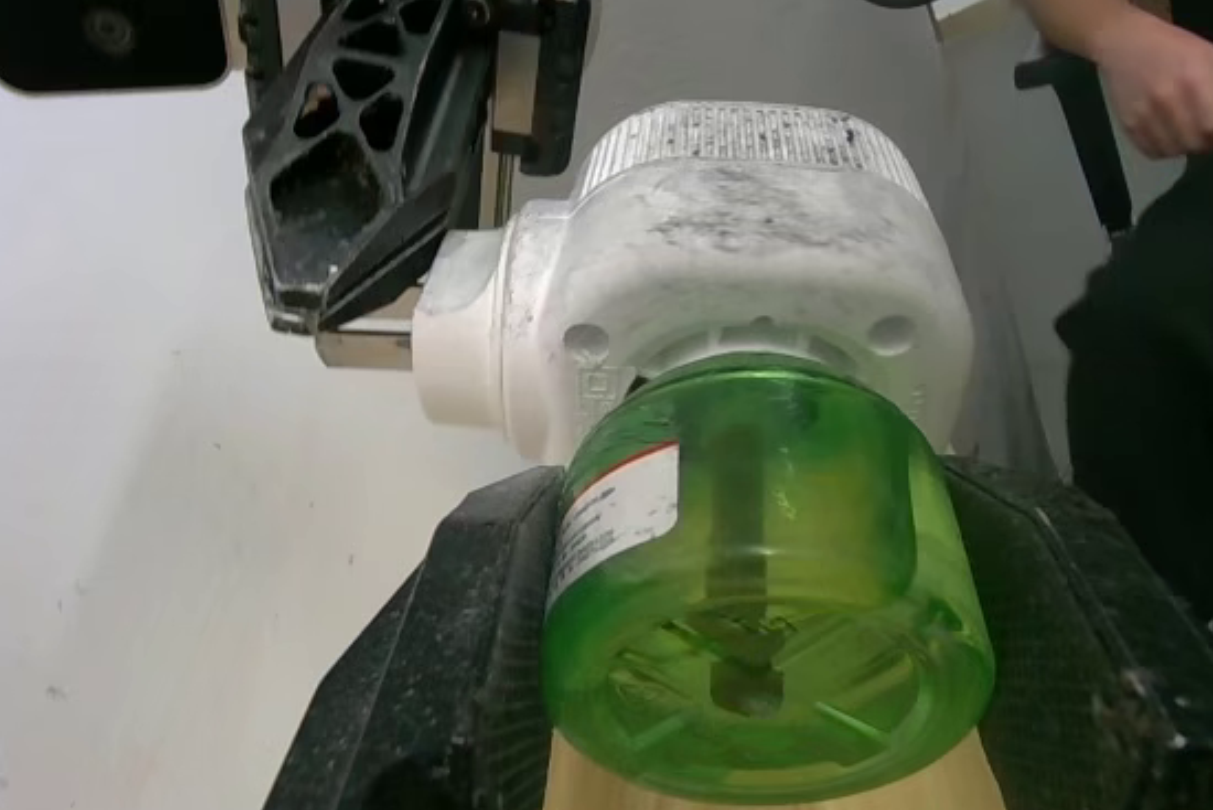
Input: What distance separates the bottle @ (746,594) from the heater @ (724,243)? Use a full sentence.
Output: The real-world distance between the bottle @ (746,594) and the heater @ (724,243) is approximately 0.04 m.
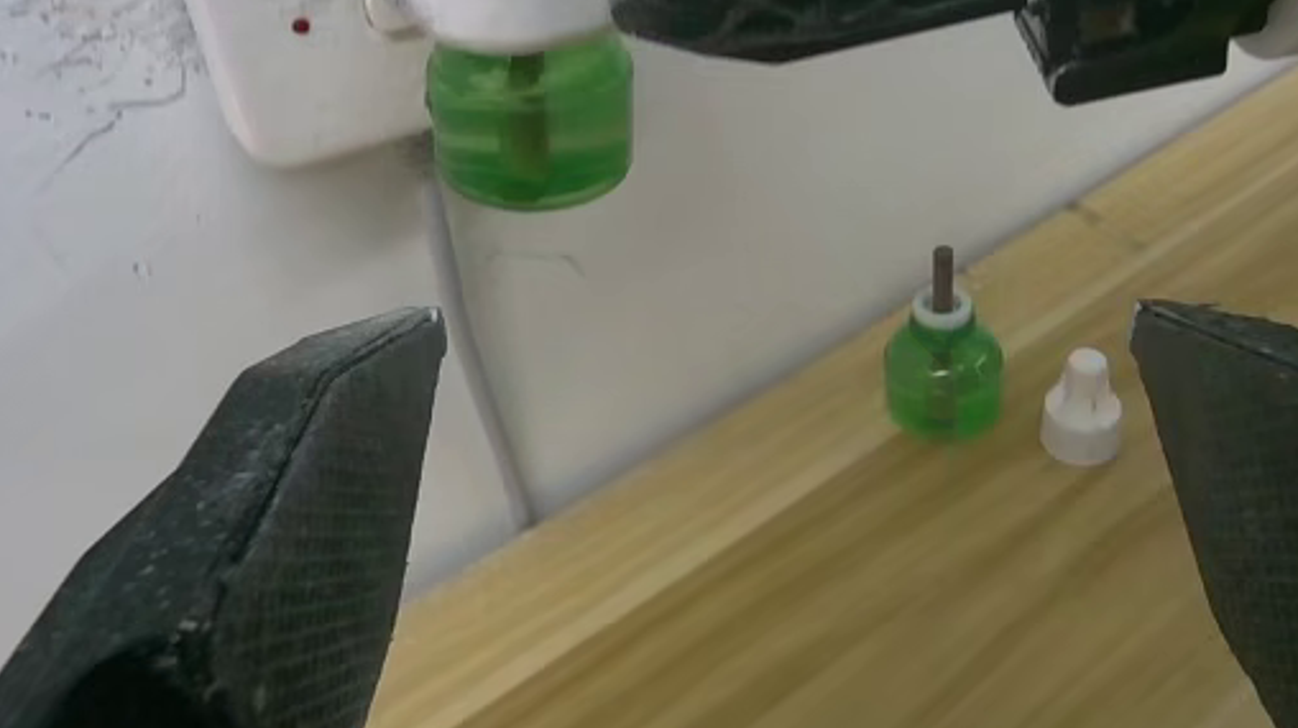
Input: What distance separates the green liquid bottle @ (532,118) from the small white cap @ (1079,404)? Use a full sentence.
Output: The real-world distance between the green liquid bottle @ (532,118) and the small white cap @ (1079,404) is approximately 0.25 m.
